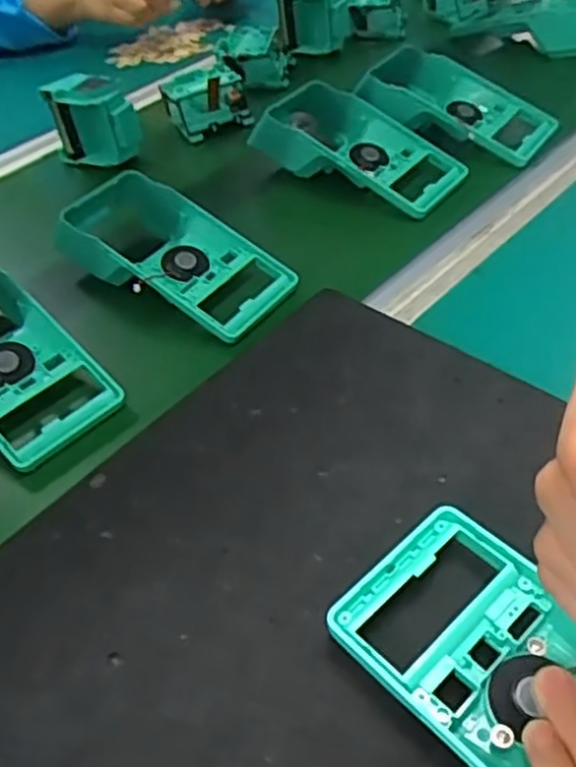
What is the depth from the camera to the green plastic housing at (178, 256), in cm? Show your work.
Opposite edges: (68, 205), (274, 308)
True size across the line of sight ≈ 17.3 cm
Size in pixels = √((274 − 68)² + (308 − 205)²) = 230 px
Focal length ≈ 700 px
Distance = focal length × true size ÷ size in pixels = 700 × 17.3 ÷ 230 = 52.7 cm
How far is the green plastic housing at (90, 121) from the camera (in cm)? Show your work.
Opposite edges: (74, 73), (109, 168)
True size across the line of sight ≈ 9.4 cm
Size in pixels = √((109 − 74)² + (168 − 73)²) = 101 px
Distance = focal length × true size ÷ size in pixels = 700 × 9.4 ÷ 101 = 65.1 cm
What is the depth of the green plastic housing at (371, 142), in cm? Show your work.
Opposite edges: (271, 105), (443, 200)
True size across the line of sight ≈ 17.0 cm
Size in pixels = √((443 − 271)² + (200 − 105)²) = 196 px
Distance = focal length × true size ÷ size in pixels = 700 × 17.0 ÷ 196 = 60.7 cm
